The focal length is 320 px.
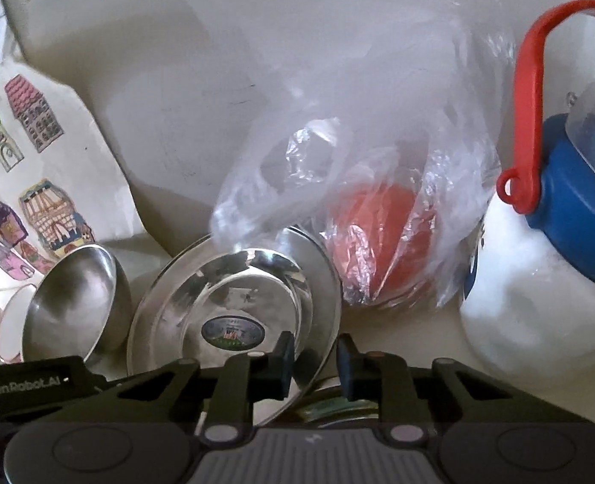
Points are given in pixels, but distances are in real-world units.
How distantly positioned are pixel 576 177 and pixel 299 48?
0.472 ft

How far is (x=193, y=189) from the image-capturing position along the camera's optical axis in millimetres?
222

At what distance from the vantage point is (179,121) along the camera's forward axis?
7.16 inches

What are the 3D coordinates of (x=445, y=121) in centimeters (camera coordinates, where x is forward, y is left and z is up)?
(13.0, -6.8, 5.8)

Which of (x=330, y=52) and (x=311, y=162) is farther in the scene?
(x=311, y=162)

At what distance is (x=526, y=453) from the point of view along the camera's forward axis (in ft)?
0.118

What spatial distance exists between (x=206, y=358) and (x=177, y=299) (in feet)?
0.133

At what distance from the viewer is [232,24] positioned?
5.40 inches

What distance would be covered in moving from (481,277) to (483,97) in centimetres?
8.6

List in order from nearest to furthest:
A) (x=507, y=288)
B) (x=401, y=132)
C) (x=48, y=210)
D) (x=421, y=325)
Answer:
1. (x=507, y=288)
2. (x=401, y=132)
3. (x=421, y=325)
4. (x=48, y=210)

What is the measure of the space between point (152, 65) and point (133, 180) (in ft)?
0.302

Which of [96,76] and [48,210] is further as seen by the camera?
[48,210]

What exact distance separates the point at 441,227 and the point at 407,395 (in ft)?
0.340

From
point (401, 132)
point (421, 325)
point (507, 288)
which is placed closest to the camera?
point (507, 288)

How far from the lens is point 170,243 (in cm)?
25.9

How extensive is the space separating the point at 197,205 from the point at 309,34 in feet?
0.480

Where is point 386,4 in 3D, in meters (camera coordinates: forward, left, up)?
(0.121, -0.042, 0.121)

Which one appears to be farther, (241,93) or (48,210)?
(48,210)

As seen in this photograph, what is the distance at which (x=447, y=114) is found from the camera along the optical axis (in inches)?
5.04

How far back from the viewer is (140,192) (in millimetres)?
221

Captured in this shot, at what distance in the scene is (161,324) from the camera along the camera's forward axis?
0.174 metres

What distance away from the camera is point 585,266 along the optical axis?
0.073 metres

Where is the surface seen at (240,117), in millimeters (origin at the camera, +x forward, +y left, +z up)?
(182, 35, 76)
